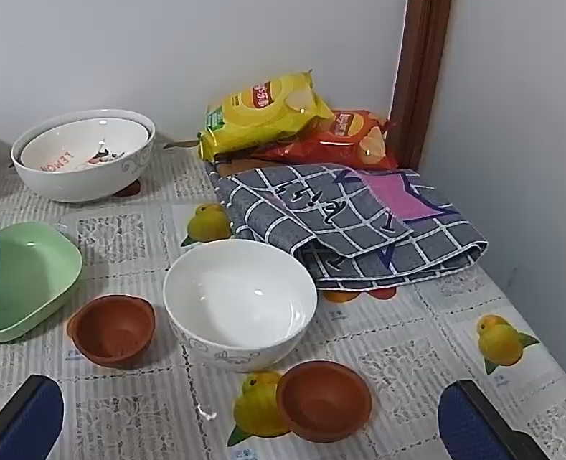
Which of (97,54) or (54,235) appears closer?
(54,235)

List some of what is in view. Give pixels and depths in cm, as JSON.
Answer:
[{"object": "folded checked cloth", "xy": [351, 226], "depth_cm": 49.2}]

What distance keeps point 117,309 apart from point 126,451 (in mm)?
131

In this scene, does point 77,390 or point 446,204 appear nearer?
point 77,390

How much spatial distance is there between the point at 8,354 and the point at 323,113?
0.46 m

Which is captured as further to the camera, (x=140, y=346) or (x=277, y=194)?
(x=277, y=194)

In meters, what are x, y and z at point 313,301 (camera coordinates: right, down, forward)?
(0.025, 0.057, 0.355)

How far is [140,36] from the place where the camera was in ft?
1.92

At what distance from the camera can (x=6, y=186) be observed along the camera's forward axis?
1.799ft

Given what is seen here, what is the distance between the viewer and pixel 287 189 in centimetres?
51.7

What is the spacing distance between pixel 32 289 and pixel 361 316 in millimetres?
331

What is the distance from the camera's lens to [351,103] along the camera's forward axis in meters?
0.76

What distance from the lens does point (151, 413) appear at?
12.30 inches

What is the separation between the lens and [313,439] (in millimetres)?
291

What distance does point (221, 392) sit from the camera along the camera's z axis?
0.34 m

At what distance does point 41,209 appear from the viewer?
509 millimetres

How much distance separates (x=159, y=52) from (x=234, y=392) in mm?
501

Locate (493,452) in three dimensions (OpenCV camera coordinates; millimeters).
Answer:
(46, 47, 79)
